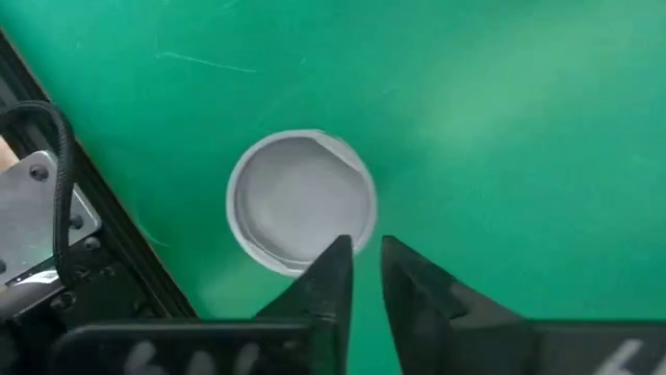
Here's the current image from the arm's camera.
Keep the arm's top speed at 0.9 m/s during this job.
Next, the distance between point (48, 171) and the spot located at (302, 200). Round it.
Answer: Approximately 14 cm
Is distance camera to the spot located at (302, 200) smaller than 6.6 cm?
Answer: No
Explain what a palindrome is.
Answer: A palindrome is a word or phrase that reads the same forwards and backwards.
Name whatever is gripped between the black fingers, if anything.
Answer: Nothing is gripped
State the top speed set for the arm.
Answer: 0.9 m/s
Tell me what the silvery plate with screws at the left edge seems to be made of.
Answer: It seems to be made of metal.
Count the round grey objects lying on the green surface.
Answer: Just one
